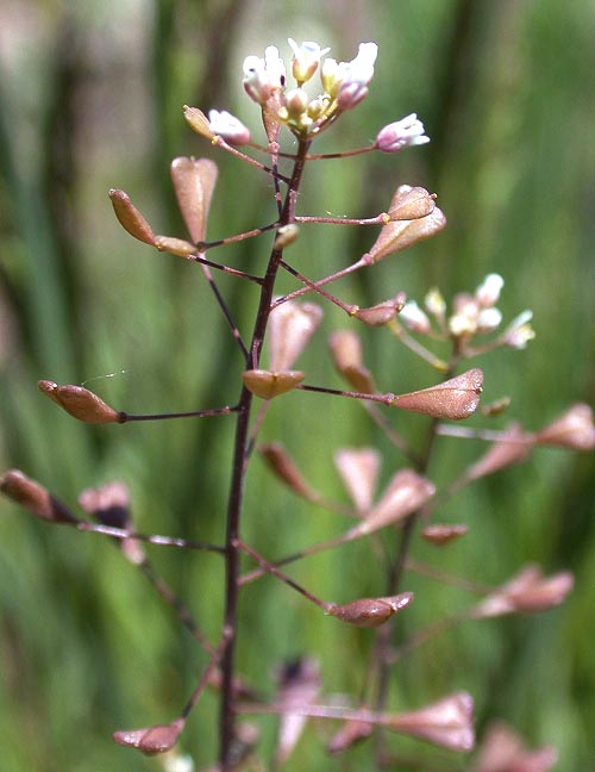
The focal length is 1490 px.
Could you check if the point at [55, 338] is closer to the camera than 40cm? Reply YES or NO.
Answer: YES
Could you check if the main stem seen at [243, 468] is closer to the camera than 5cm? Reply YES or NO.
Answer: NO
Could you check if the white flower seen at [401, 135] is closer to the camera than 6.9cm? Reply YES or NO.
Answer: NO
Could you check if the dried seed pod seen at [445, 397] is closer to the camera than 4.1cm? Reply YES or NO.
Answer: NO
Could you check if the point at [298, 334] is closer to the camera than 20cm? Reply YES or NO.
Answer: YES
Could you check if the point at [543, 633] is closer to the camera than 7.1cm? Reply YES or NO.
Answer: NO
